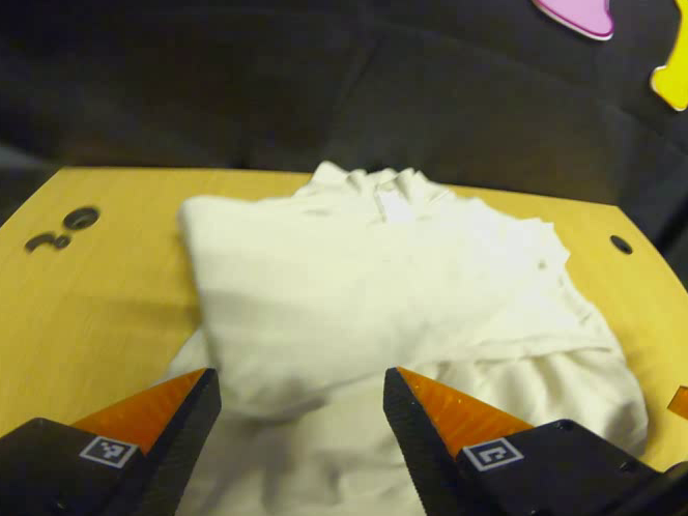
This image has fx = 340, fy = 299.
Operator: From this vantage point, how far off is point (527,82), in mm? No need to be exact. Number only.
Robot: 314
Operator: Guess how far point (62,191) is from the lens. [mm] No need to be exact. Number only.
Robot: 358
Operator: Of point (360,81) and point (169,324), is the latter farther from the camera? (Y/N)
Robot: N.
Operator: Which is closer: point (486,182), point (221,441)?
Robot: point (221,441)
